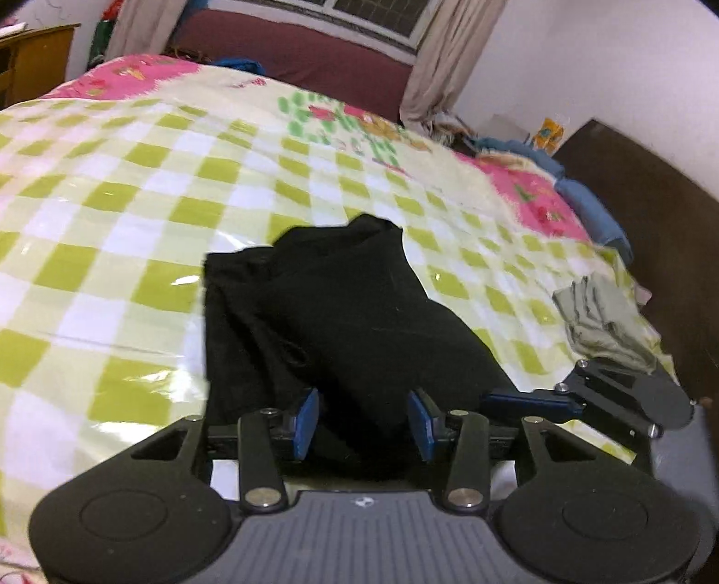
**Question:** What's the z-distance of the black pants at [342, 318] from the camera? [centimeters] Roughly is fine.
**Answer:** About 21 cm.

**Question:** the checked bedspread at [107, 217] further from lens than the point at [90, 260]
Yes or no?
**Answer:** Yes.

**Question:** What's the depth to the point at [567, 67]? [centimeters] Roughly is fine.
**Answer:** About 150 cm.

